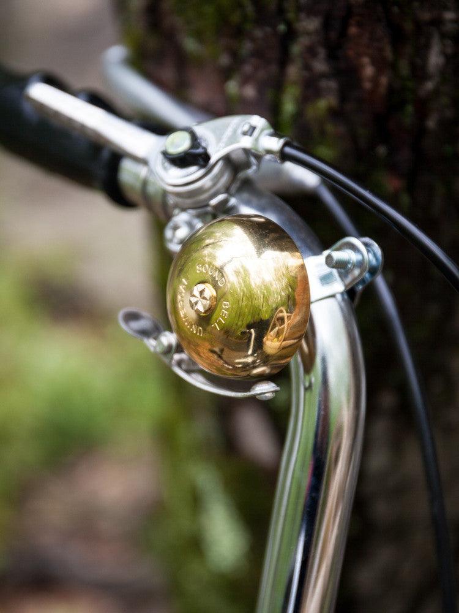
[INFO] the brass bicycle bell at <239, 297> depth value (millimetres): 299
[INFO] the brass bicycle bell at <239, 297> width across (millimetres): 53
